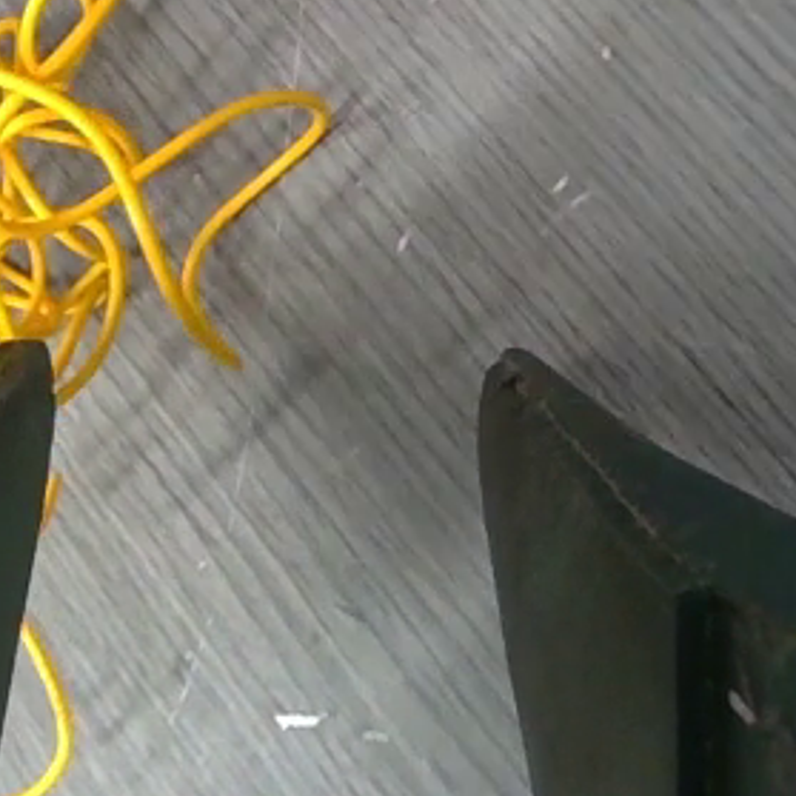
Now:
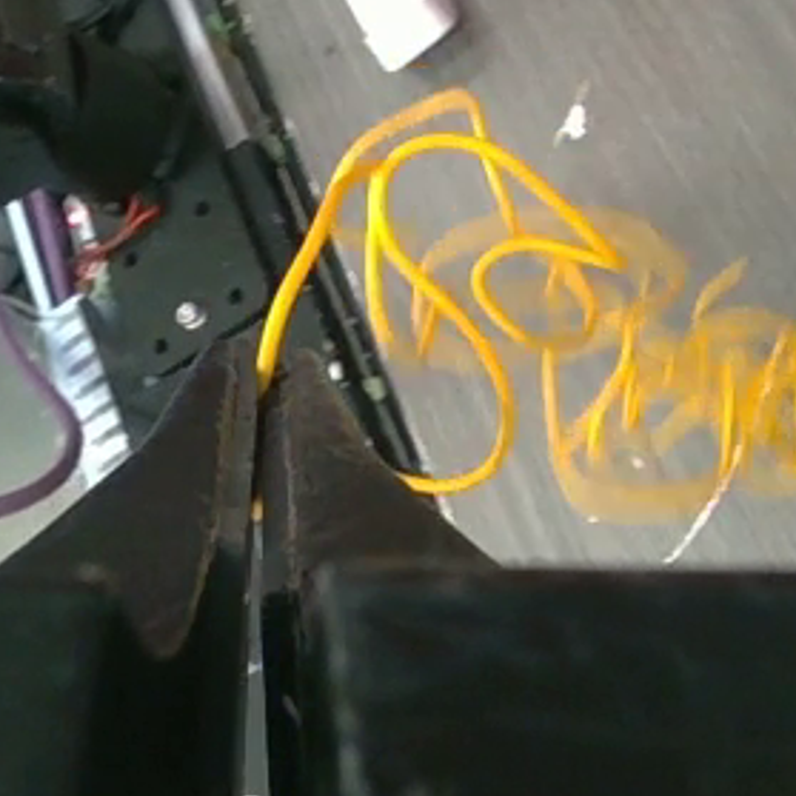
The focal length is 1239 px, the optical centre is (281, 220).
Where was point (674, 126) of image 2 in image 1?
out of view
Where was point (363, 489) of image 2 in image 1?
on the gripper
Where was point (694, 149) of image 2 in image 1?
out of view
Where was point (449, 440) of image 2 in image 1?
out of view
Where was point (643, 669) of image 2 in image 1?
on the gripper
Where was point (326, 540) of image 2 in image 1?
on the gripper
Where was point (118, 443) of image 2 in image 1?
out of view
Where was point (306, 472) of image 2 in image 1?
on the gripper
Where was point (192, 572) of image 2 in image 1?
on the gripper
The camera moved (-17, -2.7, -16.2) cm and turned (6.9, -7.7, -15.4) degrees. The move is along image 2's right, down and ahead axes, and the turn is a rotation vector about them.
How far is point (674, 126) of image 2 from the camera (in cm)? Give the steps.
Same point in image 1: out of view, so can't triangulate
Estimated depth ≈ 39.5 cm
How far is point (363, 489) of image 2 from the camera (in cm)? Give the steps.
Same point in image 1: it moves with the camera, so can't triangulate
Estimated depth ≈ 9.7 cm
